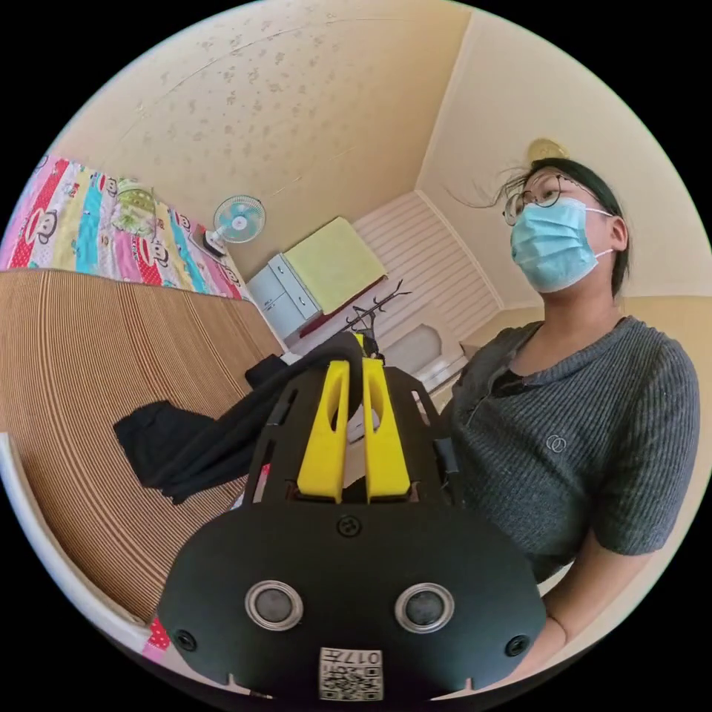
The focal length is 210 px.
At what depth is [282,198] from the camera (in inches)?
62.22

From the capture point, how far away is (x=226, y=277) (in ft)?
4.096

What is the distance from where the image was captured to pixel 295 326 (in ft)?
8.180

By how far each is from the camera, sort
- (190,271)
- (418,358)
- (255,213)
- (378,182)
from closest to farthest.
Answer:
(190,271) → (255,213) → (378,182) → (418,358)

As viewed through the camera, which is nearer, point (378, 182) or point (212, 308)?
point (212, 308)

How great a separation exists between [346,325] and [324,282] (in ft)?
2.117

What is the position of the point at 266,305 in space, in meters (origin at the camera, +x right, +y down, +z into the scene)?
(-1.158, -0.720, 2.445)

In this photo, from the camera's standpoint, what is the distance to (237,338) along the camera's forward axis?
3.393ft

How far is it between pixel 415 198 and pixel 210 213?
3.063m

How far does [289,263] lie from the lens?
244.8cm

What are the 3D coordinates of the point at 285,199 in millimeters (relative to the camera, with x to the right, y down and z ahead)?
(-719, -1591, 1619)

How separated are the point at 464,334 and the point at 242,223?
3.148m

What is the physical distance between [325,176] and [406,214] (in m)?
1.681

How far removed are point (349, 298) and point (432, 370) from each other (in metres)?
1.605

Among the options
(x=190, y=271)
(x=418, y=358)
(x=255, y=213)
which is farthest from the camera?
(x=418, y=358)

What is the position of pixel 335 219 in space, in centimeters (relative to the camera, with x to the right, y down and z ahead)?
(-30.8, -192.1, 244.7)

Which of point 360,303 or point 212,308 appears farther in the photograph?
point 360,303

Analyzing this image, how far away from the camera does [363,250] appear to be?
8.354 ft

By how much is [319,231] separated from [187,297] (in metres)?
2.222

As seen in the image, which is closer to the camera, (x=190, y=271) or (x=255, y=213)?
(x=190, y=271)

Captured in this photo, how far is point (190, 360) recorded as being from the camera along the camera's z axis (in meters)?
0.656

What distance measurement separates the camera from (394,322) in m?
2.982

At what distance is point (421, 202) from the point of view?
109.40 inches
